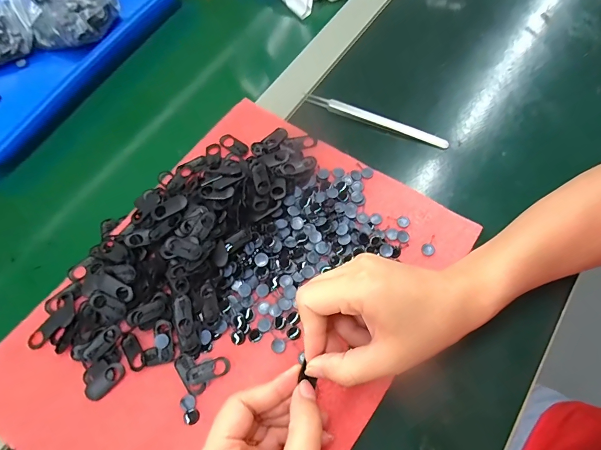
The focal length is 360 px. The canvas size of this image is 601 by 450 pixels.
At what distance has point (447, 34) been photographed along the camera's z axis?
43.9 cm

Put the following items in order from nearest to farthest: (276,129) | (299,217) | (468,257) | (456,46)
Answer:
(468,257)
(299,217)
(276,129)
(456,46)

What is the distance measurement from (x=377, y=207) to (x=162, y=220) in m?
0.185

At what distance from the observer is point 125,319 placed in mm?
285

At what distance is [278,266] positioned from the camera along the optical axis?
0.293 m

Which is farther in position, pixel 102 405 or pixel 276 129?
pixel 276 129

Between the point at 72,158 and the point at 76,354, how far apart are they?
20.92 inches

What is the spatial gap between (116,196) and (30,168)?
6.46 inches

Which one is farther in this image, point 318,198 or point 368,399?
point 318,198

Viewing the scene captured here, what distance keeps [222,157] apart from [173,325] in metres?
0.158

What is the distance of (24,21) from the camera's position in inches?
16.86

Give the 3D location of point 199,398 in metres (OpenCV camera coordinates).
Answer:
(-0.074, 0.129, 0.260)

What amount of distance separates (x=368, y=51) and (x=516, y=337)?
0.380 m

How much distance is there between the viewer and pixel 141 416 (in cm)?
26.0

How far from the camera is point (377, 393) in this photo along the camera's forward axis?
24.7 cm

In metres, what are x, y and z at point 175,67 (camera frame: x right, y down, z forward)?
(-0.240, -0.305, 0.742)

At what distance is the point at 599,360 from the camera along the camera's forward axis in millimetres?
779

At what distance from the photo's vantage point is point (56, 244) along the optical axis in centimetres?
71.3

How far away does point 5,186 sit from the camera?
61.4cm

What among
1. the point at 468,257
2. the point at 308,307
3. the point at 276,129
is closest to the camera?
the point at 308,307

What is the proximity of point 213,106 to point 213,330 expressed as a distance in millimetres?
653

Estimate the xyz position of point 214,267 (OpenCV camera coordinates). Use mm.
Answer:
(-67, 35, 288)

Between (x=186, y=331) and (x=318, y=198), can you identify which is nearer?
(x=186, y=331)
